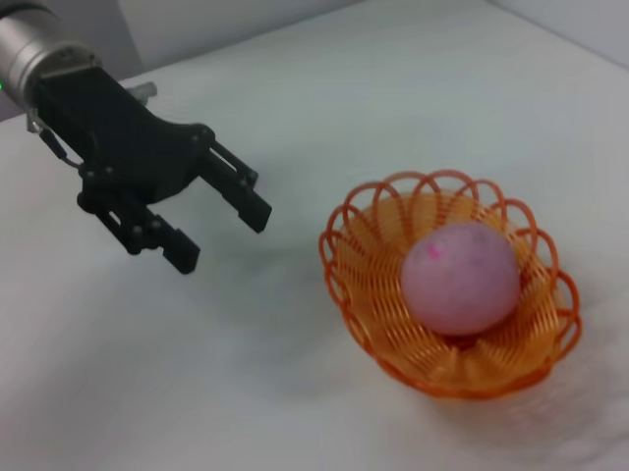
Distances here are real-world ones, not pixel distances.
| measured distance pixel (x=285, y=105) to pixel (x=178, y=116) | 120 millimeters. |
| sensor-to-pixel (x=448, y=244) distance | 321 millimeters. |
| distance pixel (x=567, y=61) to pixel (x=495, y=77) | 68 millimeters. |
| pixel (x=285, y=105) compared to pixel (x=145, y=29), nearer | Pixel (x=285, y=105). |
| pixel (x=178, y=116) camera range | 643 millimeters. |
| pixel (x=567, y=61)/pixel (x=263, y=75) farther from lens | Pixel (x=263, y=75). |
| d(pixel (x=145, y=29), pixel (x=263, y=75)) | 171 millimeters. |
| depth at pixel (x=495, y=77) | 575 millimeters. |
